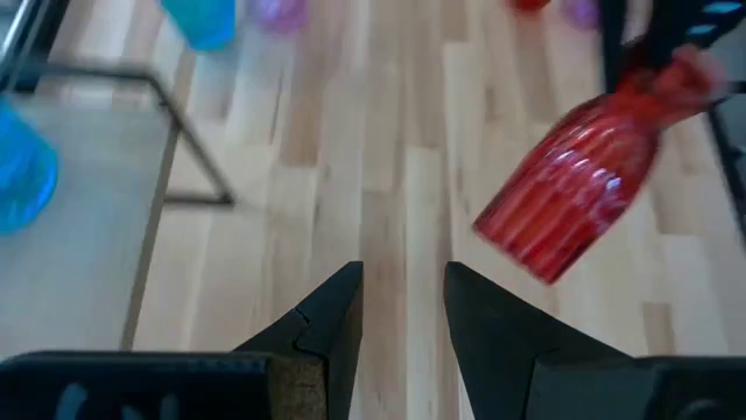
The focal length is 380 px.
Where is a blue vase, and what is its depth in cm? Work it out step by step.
Pixel: (216, 23)
Edges: (176, 25), (234, 25)
Span in the image = 234 − 176 = 58 px
Physical span ≈ 5.5 cm
Depth = focal length × physical span / span in the image = 380 × 5.5 / 58 = 36.0 cm
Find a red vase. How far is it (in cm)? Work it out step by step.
Pixel: (565, 196)
Edges: (562, 119), (638, 189)
Span in the image = √((638 − 562)² + (189 − 119)²) = 103 px
Physical span ≈ 4.1 cm
Depth = focal length × physical span / span in the image = 380 × 4.1 / 103 = 15.1 cm
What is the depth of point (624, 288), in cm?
36.2
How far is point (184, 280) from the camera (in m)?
0.321
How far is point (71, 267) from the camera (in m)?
0.177
